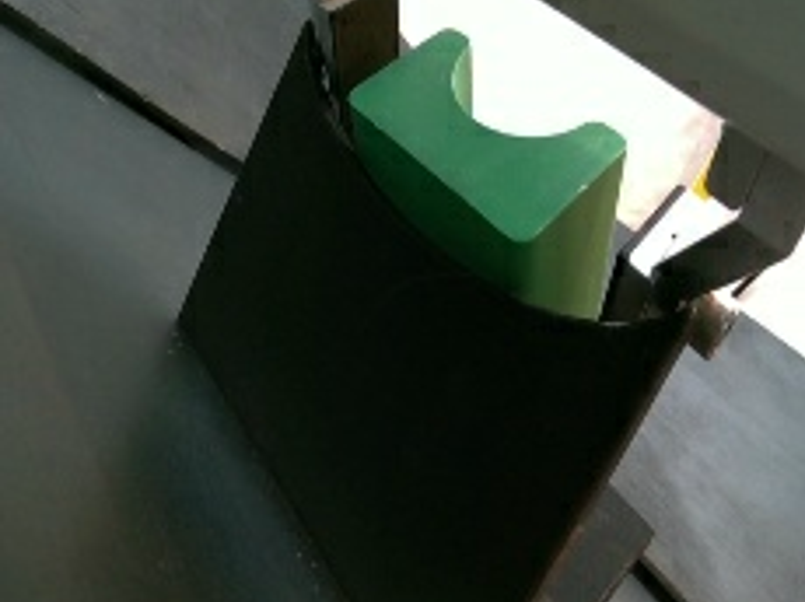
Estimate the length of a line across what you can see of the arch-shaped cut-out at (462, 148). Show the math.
True span ≈ 6.3 cm
Edges: (362, 86), (608, 240)
Apparent span = √((608 - 362)² + (240 - 86)²) = 290 px
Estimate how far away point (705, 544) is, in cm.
30.3
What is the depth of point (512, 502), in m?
0.103
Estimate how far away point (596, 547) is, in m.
0.180
